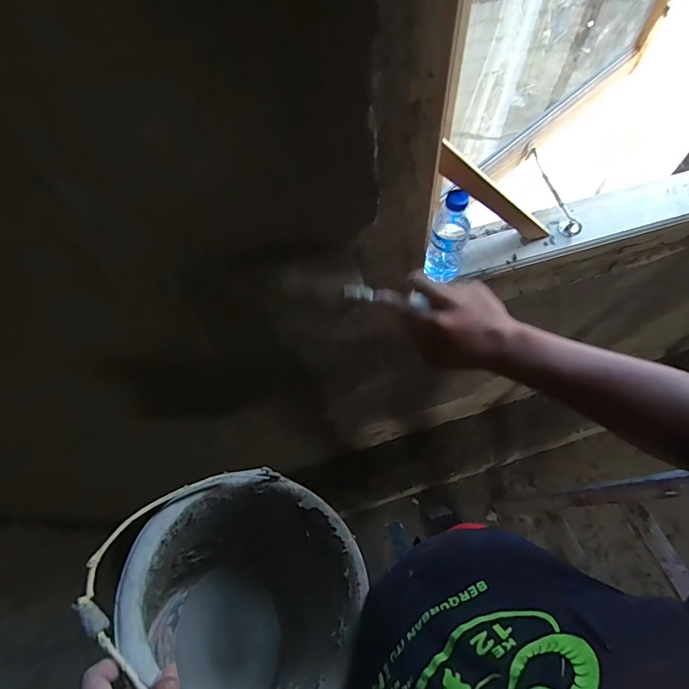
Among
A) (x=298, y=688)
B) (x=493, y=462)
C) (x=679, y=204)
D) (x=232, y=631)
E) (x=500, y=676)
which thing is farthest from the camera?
(x=493, y=462)

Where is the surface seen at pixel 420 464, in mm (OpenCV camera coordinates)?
(284, 430, 1428)

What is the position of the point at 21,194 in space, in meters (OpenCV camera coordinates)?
(-0.247, -0.117, 0.318)

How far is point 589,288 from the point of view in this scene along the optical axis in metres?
0.747

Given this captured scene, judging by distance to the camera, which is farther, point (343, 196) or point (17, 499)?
point (17, 499)

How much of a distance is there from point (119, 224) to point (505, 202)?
48.5cm

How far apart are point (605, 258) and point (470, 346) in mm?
454

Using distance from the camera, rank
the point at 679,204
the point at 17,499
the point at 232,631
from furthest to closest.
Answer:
the point at 17,499
the point at 679,204
the point at 232,631

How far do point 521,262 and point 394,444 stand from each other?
3.123 ft

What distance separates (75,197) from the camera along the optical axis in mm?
333

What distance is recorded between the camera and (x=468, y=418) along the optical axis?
1.429m

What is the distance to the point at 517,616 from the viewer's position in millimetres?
317

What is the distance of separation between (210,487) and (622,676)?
46.1 cm

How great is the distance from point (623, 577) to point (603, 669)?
1.392m

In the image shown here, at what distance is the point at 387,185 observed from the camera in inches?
16.48

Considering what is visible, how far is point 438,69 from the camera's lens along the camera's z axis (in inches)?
12.49

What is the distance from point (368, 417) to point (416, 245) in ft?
2.227

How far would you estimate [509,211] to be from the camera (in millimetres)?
568

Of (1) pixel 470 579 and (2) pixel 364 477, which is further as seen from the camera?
(2) pixel 364 477

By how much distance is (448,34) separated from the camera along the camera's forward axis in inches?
11.57

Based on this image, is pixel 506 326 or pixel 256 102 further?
pixel 506 326

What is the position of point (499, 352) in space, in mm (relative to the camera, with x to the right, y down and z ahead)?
(175, 9, 427)

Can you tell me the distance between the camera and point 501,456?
1.392 m
